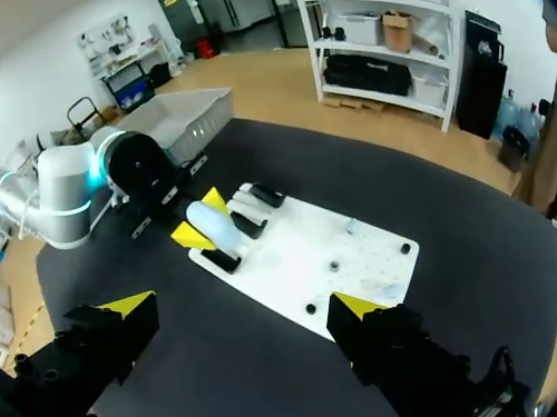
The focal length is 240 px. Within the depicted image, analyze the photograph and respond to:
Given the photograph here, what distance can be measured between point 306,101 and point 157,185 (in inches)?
80.72

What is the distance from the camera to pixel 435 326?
0.215 metres

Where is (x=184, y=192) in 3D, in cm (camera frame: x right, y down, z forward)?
(-11.2, -1.9, 26.6)

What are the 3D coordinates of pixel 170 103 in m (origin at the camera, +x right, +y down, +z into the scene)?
(-0.339, -0.345, 0.654)

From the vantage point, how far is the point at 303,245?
1.031ft

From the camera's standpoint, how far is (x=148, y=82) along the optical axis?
3164 millimetres

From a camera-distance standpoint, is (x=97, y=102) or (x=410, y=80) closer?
(x=410, y=80)

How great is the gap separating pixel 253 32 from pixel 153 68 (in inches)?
77.18

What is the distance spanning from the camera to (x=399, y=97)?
1.599 meters

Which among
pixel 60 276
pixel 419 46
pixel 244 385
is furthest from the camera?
pixel 419 46

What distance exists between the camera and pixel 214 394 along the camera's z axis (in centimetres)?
21.2

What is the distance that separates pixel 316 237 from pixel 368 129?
1599mm

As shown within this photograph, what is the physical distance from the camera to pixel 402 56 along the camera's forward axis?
122.1 centimetres

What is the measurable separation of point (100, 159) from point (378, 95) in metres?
1.980

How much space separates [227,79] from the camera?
2.795 meters

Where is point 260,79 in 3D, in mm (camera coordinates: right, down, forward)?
(-187, -1577, 2566)

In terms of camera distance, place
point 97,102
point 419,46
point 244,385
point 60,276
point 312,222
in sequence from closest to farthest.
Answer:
point 244,385 < point 312,222 < point 60,276 < point 419,46 < point 97,102

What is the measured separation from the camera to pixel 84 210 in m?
0.294

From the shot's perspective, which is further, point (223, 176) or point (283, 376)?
point (223, 176)

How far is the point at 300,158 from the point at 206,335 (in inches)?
13.12

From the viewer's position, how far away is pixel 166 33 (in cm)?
361.4

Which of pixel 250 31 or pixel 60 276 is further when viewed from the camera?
pixel 250 31

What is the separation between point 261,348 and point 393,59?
2181 mm
